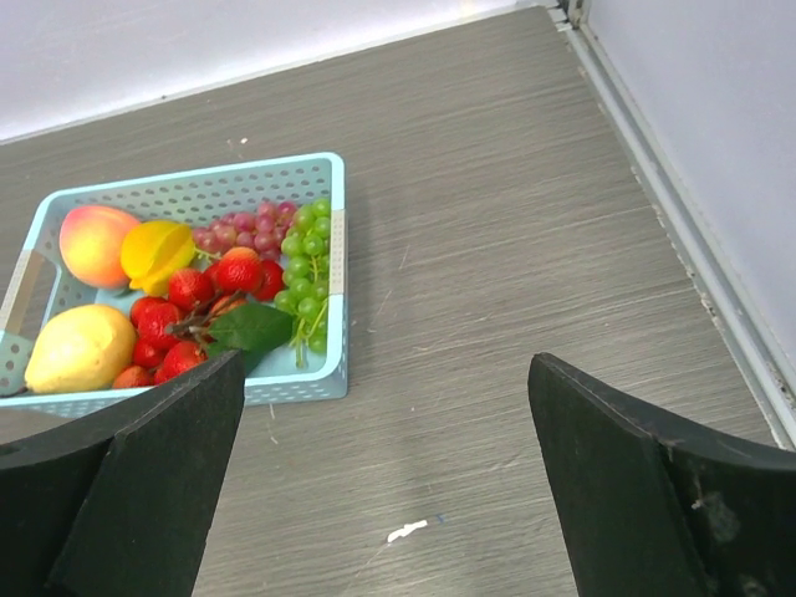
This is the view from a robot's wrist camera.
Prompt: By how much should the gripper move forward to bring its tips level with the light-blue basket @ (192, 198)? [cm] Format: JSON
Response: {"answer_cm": 29.8}

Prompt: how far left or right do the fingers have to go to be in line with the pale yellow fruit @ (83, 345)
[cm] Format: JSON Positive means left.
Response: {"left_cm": 25.1}

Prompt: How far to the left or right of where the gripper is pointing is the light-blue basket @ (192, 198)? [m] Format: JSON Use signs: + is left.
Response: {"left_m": 0.191}

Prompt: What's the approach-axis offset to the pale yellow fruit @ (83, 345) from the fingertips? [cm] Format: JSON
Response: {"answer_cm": 14.7}

